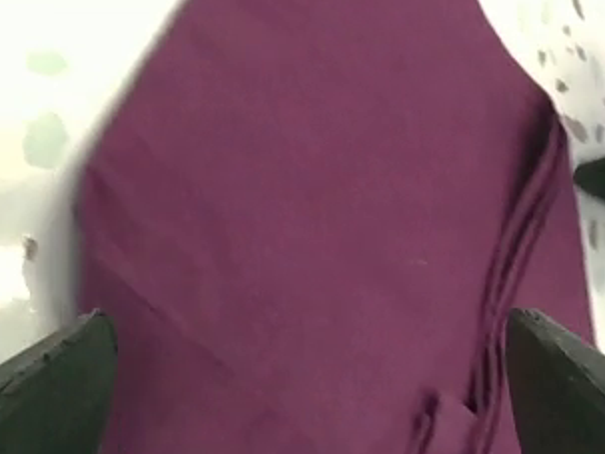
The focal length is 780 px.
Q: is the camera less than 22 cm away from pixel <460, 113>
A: no
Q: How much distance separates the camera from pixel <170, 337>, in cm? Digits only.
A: 20.9
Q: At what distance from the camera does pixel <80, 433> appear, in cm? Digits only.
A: 13.3
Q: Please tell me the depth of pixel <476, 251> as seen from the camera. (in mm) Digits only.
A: 326
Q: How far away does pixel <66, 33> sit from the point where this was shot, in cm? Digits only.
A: 20.1
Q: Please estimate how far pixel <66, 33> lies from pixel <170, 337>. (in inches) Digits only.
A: 3.3
